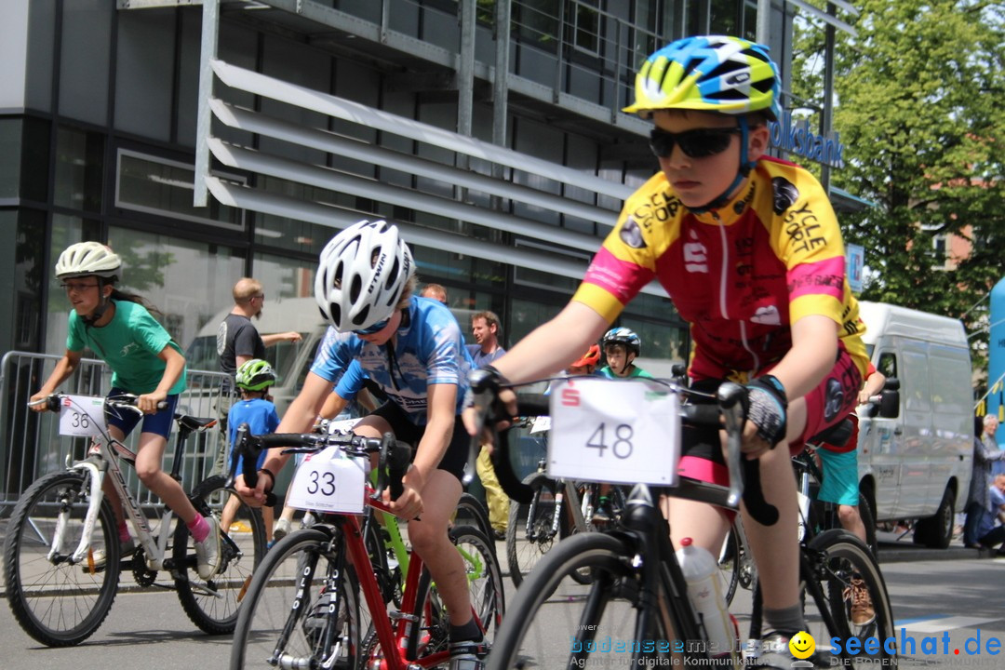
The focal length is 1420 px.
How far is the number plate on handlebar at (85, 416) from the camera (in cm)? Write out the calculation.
Opposite edges: (59, 419), (105, 419)
Real size ≈ 24.6 cm
Apparent size = 105 − 59 = 46 px
Depth = focal length × real size ÷ apparent size = 1420 × 24.6 ÷ 46 = 759.4 cm
